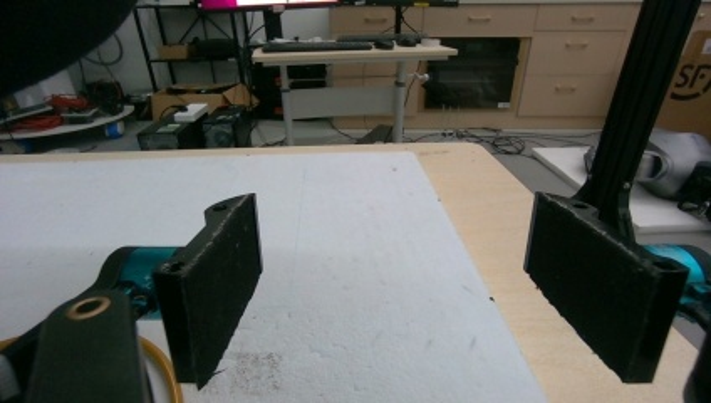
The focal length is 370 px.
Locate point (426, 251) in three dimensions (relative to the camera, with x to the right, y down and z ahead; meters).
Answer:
(0.050, 0.034, 0.255)

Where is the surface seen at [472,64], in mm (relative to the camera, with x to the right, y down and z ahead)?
(784, -921, 2434)

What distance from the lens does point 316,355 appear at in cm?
18.1

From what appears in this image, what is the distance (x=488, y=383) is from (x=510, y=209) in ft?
0.701

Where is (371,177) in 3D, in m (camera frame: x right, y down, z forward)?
(0.016, -0.025, 0.371)

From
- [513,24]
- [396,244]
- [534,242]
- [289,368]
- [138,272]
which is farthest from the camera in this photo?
[513,24]

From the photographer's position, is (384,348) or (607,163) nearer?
(384,348)

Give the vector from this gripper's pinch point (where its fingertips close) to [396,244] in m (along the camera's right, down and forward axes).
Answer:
(0.021, 0.022, 0.150)

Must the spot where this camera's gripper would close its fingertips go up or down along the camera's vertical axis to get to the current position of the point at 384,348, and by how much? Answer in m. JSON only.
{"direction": "down", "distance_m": 0.066}

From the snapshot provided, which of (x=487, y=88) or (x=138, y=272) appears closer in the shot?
(x=138, y=272)

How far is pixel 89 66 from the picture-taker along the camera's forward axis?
2.831 m

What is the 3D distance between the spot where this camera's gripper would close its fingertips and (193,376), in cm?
6.4

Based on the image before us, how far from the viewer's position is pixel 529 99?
2496 mm

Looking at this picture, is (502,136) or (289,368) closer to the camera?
(289,368)

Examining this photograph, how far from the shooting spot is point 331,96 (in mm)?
1813

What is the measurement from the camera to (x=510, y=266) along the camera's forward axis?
0.881 feet

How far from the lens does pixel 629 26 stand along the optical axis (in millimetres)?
2230

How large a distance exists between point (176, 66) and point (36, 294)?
10.245ft

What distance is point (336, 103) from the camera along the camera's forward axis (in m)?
1.837

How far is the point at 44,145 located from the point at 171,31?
128.7 centimetres

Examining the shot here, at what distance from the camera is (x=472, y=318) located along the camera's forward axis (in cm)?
19.9

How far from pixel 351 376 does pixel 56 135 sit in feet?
10.025

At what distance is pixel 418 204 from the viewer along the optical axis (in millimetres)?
317

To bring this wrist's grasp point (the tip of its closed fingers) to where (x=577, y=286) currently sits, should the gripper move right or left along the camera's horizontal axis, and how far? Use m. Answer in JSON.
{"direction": "right", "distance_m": 0.043}

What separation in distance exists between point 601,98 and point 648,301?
2.967 meters

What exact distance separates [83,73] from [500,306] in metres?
3.554

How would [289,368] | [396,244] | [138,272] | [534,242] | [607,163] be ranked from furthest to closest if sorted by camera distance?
1. [607,163]
2. [396,244]
3. [289,368]
4. [534,242]
5. [138,272]
